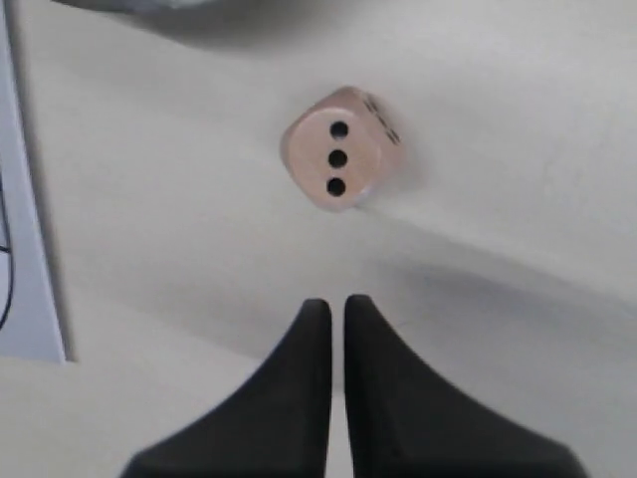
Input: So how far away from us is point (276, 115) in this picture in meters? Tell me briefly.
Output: Close to 0.170m.
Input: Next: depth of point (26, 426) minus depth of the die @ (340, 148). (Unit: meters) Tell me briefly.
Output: Estimated 0.094m.
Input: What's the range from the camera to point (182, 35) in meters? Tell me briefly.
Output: About 0.172m.
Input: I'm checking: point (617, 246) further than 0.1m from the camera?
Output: Yes.
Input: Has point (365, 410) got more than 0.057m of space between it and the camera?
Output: Yes.
